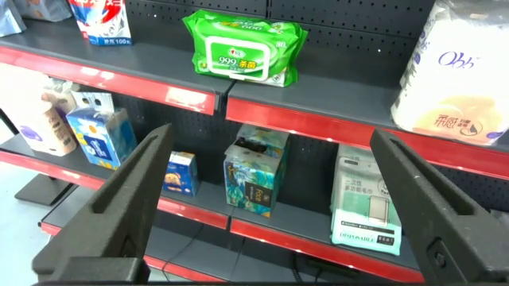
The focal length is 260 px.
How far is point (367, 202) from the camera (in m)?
0.678
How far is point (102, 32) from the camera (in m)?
0.552
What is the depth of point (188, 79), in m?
0.482
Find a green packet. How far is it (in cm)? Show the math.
Pixel: (248, 48)
Edges: (194, 41), (296, 56)
Apparent span = √((296 − 194)² + (56 − 41)²) = 103 px
Physical span ≈ 18.0 cm
Distance = focal length × physical span ÷ apparent span = 260 × 18.0 ÷ 103 = 45.4 cm
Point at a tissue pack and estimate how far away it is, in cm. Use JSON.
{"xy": [180, 177], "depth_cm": 69.1}
